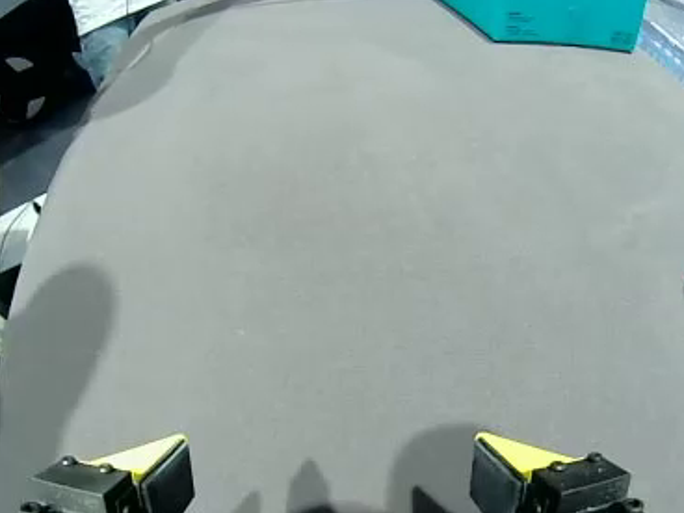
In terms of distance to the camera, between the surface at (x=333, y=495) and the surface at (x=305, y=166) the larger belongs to the surface at (x=305, y=166).
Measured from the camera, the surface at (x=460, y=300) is 0.251 m away.
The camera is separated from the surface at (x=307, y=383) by 0.228 m.
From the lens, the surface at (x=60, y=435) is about 0.214 m away.
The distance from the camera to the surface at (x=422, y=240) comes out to 0.282 m.
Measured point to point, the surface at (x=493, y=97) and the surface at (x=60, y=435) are 0.514 m apart.
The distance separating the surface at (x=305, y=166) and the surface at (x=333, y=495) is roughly 0.262 m.
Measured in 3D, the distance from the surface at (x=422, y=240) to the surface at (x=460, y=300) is 0.054 m.
